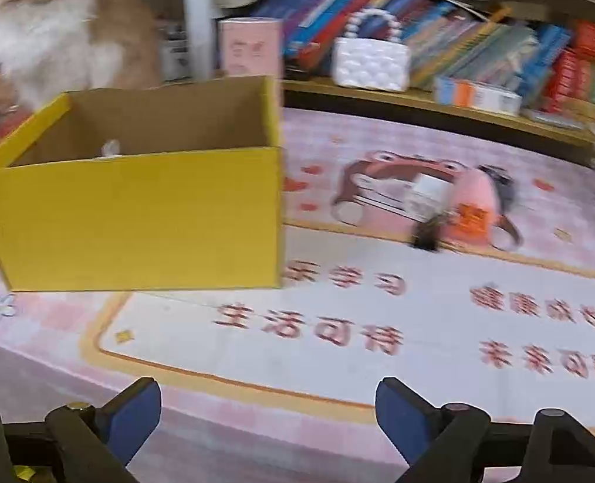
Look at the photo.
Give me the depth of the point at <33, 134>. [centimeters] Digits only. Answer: 35.5
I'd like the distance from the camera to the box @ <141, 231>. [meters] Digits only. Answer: 0.300
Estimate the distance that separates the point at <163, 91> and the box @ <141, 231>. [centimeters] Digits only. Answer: 21.7
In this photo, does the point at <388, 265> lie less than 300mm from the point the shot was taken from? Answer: Nope.
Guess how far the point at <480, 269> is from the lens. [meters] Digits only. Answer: 0.380
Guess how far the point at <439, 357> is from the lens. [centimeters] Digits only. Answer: 29.2
